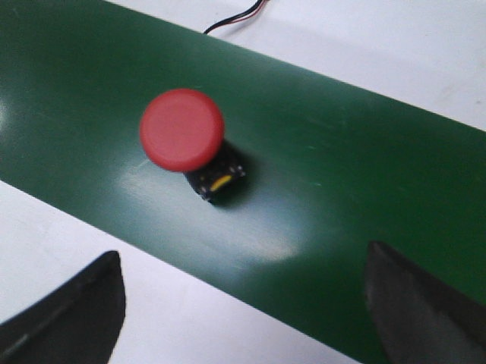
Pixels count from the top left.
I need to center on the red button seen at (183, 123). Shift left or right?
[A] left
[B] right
[A] left
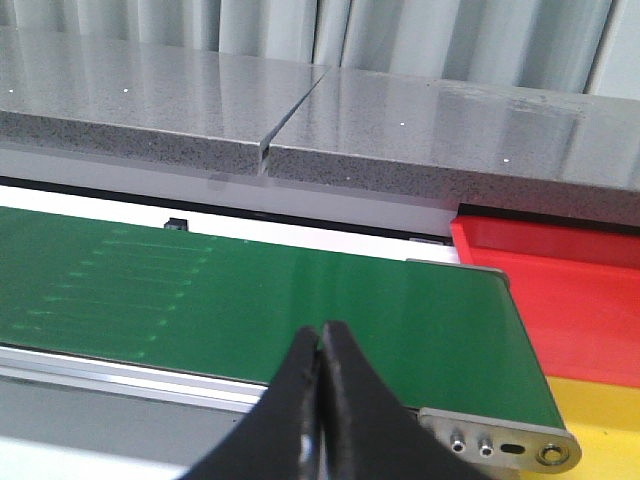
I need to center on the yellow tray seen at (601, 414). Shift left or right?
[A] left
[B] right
[B] right
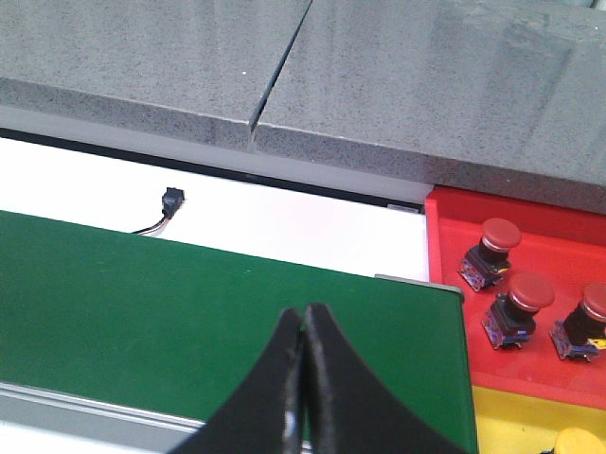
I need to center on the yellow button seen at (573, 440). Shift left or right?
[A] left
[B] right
[B] right
